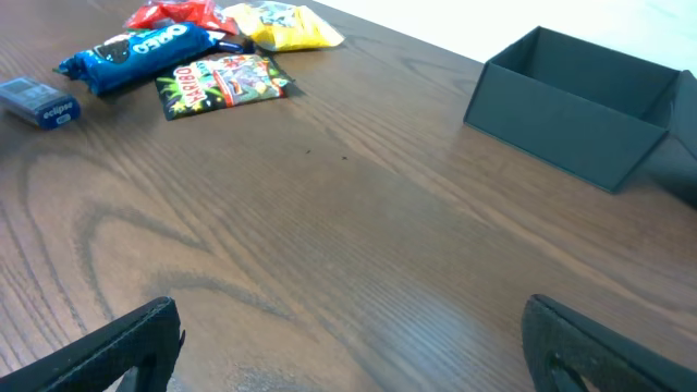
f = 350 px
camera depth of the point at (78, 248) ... 26.2 cm
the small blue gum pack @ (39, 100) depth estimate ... 34.8 cm
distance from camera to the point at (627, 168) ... 35.4 cm
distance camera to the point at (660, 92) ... 42.8 cm
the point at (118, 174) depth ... 31.9 cm
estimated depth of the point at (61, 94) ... 35.8 cm
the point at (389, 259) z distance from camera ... 28.4 cm
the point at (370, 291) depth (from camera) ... 26.2 cm
